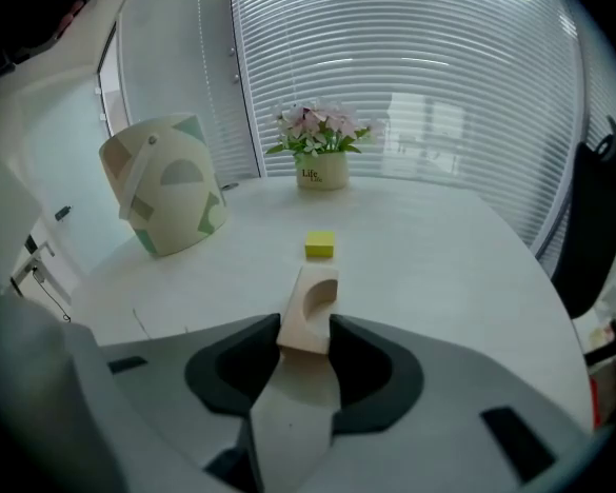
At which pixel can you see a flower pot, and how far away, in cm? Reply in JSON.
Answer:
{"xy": [321, 169], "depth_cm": 30.4}

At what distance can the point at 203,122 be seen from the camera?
45.5 cm

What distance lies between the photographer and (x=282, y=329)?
0.319 ft

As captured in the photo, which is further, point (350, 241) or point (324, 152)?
point (324, 152)

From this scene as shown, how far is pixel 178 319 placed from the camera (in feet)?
0.405

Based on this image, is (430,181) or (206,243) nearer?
(206,243)

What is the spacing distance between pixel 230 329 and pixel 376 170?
454 millimetres

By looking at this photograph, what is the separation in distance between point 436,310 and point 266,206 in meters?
0.296

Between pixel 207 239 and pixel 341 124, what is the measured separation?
0.294 meters

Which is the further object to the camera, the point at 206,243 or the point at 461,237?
the point at 206,243

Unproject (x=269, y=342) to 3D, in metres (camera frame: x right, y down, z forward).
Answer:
(-0.024, 0.058, 0.087)

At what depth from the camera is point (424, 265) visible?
14.1 cm

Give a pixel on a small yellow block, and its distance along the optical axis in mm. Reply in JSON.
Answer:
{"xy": [319, 245], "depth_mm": 164}

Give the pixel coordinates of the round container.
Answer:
[166,186]

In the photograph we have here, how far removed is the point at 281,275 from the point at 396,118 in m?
0.436

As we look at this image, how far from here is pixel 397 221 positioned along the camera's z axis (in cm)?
20.7

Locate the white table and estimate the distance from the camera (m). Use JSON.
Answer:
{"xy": [442, 254], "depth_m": 0.147}

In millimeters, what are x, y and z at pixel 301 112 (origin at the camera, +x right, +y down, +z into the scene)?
(-13, -239, 231)

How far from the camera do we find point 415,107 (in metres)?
0.255

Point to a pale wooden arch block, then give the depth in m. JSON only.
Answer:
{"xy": [314, 291], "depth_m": 0.123}

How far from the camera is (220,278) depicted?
0.162 meters

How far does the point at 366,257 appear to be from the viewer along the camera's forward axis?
16.2 centimetres
